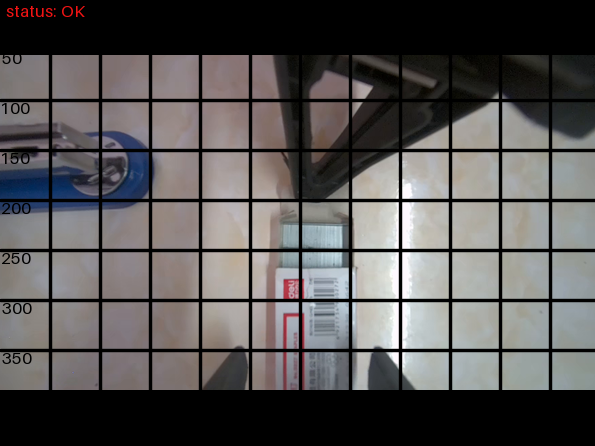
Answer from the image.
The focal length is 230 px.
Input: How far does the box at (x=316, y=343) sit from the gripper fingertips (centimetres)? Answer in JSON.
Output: {"value_cm": 1.5}
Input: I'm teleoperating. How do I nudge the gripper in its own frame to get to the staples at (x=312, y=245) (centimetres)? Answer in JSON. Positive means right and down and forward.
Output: {"right_cm": 0.4, "down_cm": -2.5, "forward_cm": 4.5}
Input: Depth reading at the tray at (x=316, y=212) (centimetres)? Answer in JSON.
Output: {"value_cm": 12.5}
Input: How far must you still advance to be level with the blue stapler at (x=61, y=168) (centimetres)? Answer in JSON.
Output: {"value_cm": 4.0}
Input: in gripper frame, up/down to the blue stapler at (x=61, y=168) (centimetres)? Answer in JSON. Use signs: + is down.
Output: {"down_cm": -6.6}
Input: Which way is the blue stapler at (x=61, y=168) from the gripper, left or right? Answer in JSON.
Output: {"value": "left"}
